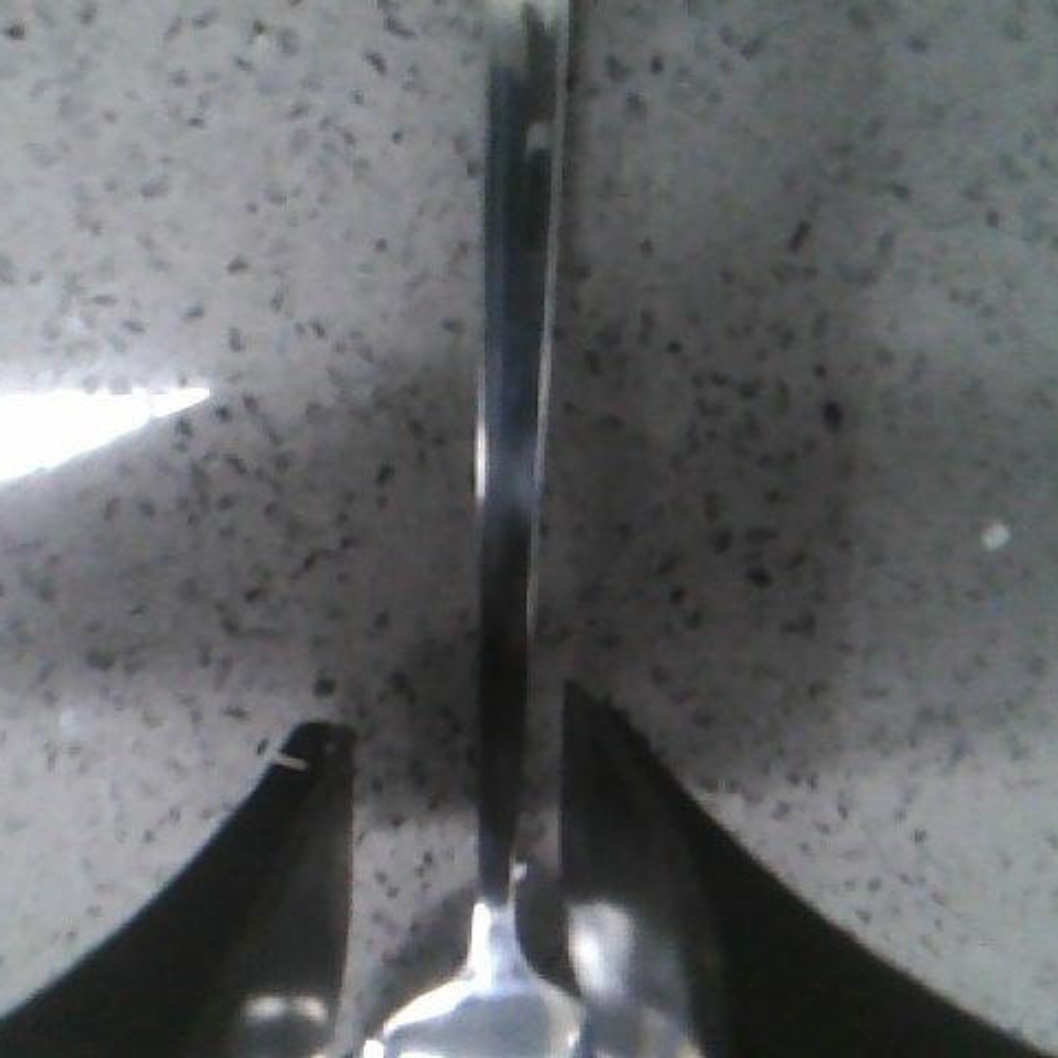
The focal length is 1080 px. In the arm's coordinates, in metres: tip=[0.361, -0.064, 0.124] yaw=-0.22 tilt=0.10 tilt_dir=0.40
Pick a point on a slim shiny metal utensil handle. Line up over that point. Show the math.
Slim shiny metal utensil handle: pixel (525, 78)
Where the gripper would land: (456, 719)
Error right in the image ~ 0.009 m
Error up in the image ~ 0.073 m
Image right, in the arm's axes = (cos(yaw), sin(yaw)) = (cos(-0.22), sin(-0.22)) = (0.976, -0.218)
Image up, in the arm's axes = (-sin(yaw), cos(yaw)) = (0.218, 0.976)
Move = error right * image right + error up * image up = 0.009 * (0.976, -0.218) + 0.073 * (0.218, 0.976) = (0.025, 0.069) m
Target = tip + move = (0.361, -0.064) + (0.025, 0.069) = (0.386, 0.005) m
Distance to move = sqrt(0.025**2 + 0.069**2) = 0.073 m
Lined up already (within 0.02 m)? 0.073 >= 0.02, so no
